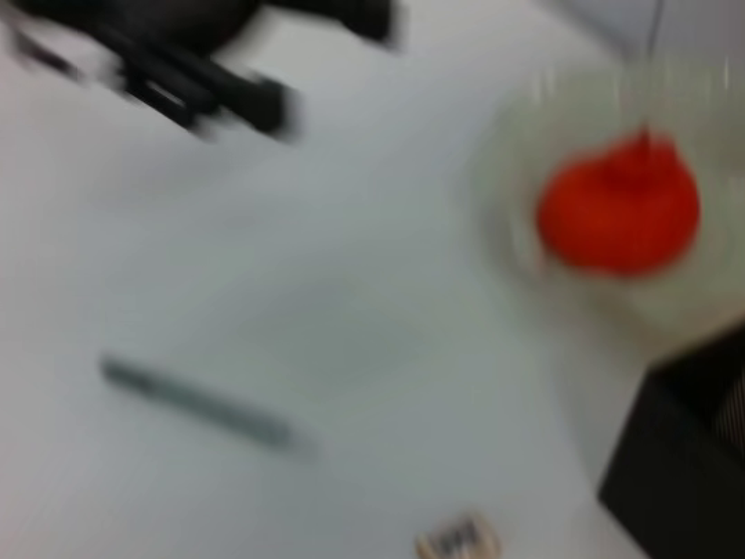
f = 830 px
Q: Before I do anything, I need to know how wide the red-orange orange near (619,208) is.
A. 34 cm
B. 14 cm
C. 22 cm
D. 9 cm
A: D
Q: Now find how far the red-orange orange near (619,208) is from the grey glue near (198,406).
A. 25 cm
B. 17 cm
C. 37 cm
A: A
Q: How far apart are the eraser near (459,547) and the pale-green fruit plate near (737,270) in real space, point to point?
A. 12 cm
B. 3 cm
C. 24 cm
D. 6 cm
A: C
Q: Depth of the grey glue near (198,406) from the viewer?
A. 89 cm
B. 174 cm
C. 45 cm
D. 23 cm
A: C
